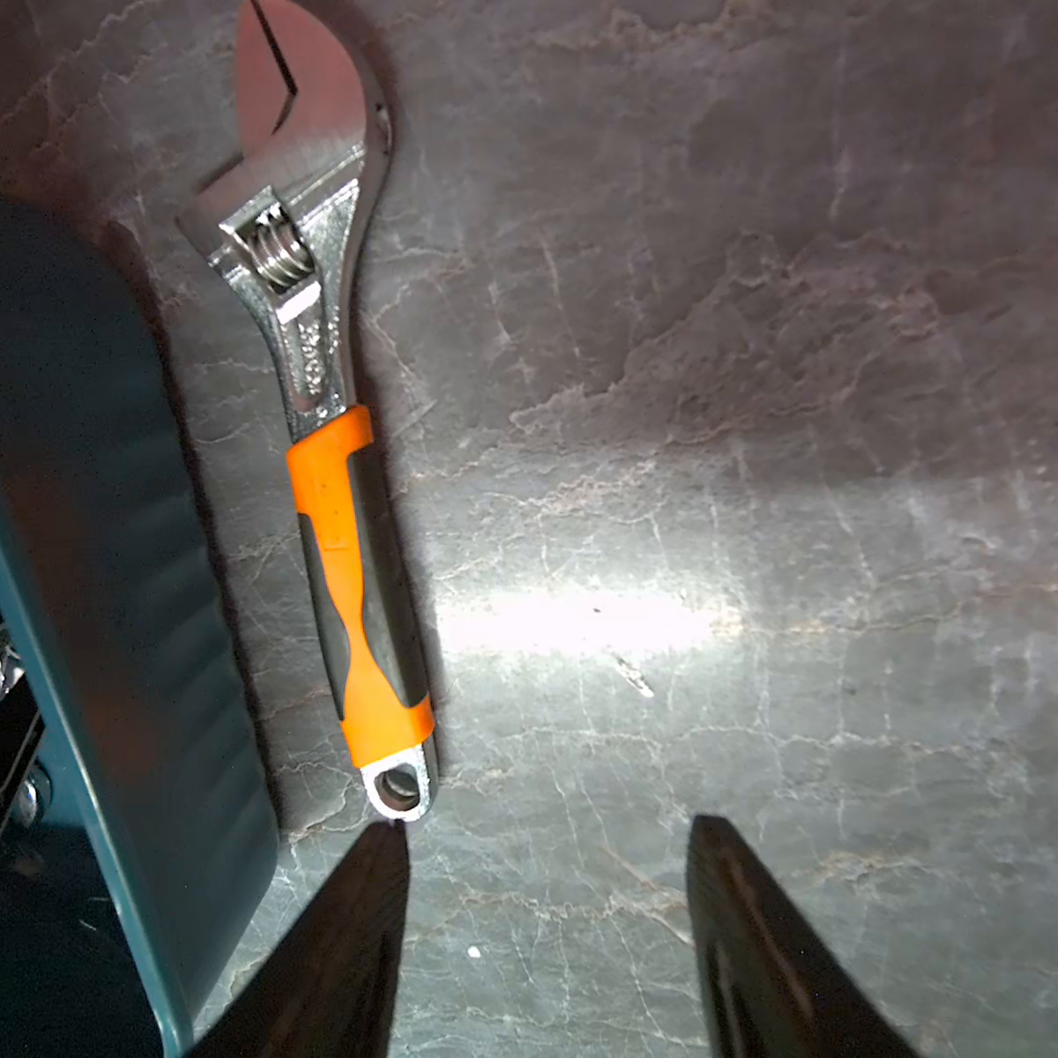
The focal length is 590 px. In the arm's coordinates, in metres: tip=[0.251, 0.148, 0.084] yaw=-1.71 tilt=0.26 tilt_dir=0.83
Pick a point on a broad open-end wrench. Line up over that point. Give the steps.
Broad open-end wrench: at (277, 222)
Going straight down, the gripper lands at: (603, 628)
Error right in the image ≈ -0.078 m
Error up in the image ≈ 0.096 m
Image right, in the arm's axes = (cos(yaw), sin(yaw)) = (cos(-1.71), sin(-1.71)) = (-0.139, -0.990)
Image up, in the arm's axes = (-sin(yaw), cos(yaw)) = (0.990, -0.139)
Move = error right × image right + error up × image up = -0.078 × (-0.139, -0.990) + 0.096 × (0.990, -0.139) = (0.106, 0.064) m
Goal = tip + move = (0.251, 0.148) + (0.106, 0.064) = (0.357, 0.212) m
Distance to move = √(0.106² + 0.064²) = 0.124 m
Lined up before the move (within 0.02 m)? 0.124 ≥ 0.02, so no
